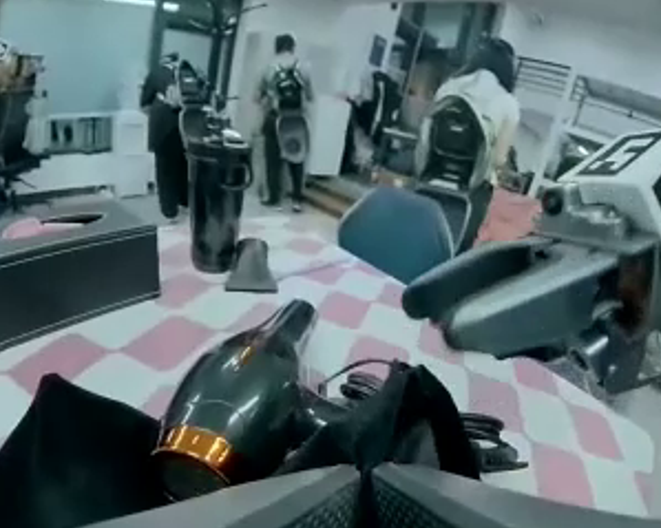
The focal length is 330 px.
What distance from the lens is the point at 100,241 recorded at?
1.067 feet

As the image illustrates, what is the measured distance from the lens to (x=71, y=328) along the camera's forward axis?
32.0 cm

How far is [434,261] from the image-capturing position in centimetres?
117.7

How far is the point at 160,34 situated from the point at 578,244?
4276 mm

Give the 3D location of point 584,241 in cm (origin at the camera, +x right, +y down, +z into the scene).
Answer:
(14.5, -1.6, 16.2)

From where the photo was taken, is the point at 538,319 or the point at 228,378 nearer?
the point at 538,319

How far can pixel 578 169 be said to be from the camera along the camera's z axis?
7.83 inches

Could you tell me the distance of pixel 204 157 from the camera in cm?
41.1

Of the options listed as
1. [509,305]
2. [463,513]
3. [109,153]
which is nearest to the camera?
[463,513]

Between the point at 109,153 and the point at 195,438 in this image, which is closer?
the point at 195,438

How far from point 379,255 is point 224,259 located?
797 millimetres

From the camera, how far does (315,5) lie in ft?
11.979

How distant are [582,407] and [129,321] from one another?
0.558 metres

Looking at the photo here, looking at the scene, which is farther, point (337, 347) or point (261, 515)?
point (337, 347)

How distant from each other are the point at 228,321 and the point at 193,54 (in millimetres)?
4058

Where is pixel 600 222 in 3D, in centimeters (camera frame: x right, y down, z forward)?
(15.3, -2.8, 15.7)

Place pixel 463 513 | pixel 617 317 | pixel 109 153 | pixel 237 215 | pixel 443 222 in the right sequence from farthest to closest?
pixel 109 153, pixel 443 222, pixel 237 215, pixel 617 317, pixel 463 513

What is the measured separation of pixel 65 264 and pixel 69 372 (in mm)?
108

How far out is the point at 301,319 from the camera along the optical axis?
0.325 metres

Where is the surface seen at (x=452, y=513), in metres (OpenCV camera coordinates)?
(0.028, 0.059, 0.063)

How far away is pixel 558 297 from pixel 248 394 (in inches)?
6.85

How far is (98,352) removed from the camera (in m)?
0.300

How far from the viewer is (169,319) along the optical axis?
37.1 centimetres
